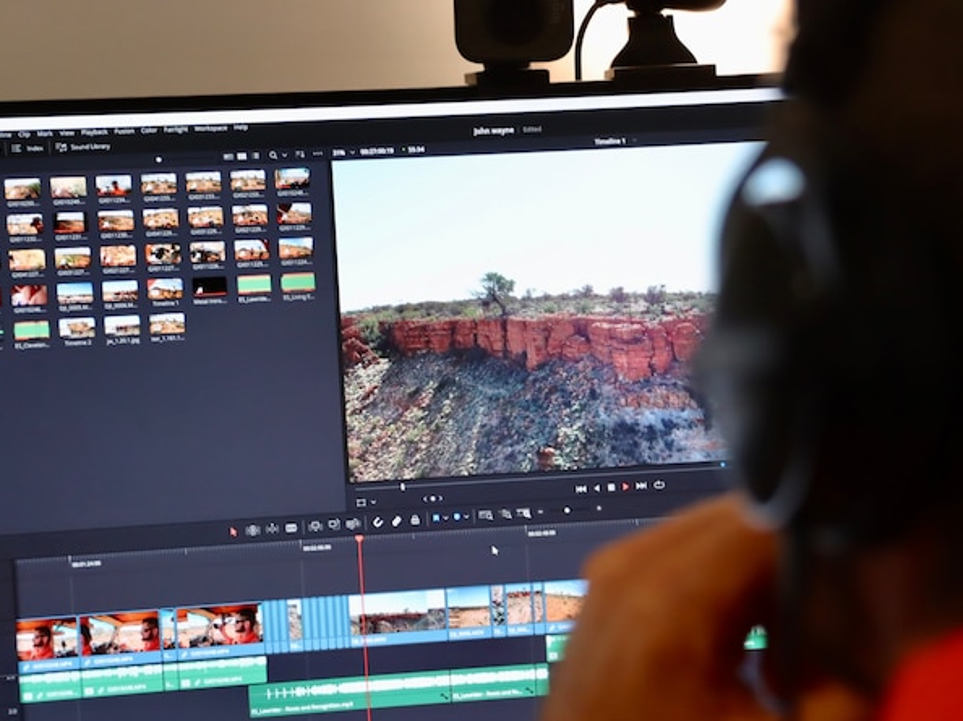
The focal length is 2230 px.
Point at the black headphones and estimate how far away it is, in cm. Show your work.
Position in the image: (830, 339)
Opposite edges: (801, 99), (856, 543)
Size in pixels = sqrt((856 - 801)**2 + (543 - 99)**2) = 447 px
Physical size ~ 12.0 cm
Distance = focal length * physical size / size in pixels = 2230 * 12.0 / 447 = 59.9 cm
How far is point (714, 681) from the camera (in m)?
0.691
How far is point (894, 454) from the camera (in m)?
0.590
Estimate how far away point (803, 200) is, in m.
0.597
